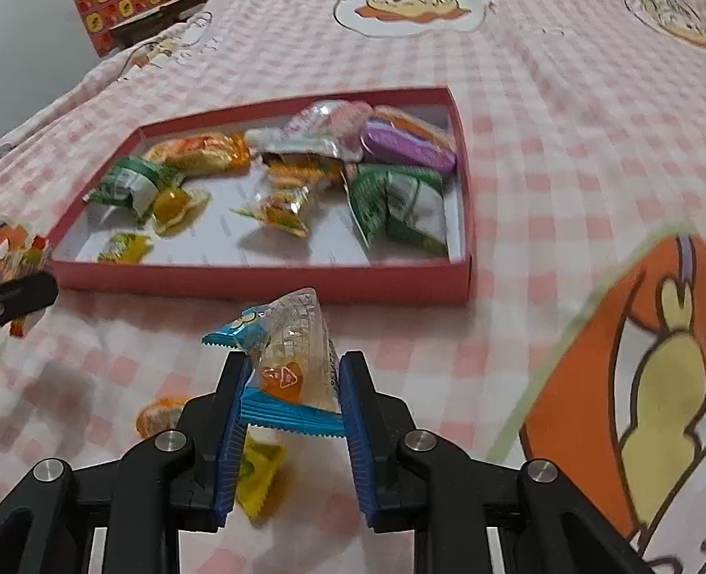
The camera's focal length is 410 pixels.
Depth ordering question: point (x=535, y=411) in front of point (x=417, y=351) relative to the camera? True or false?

true

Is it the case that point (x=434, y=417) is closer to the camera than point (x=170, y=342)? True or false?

true

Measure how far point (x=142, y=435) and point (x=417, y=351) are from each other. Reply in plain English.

Close to 13.4 centimeters.

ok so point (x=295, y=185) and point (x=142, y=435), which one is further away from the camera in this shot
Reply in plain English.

Point (x=295, y=185) is farther.

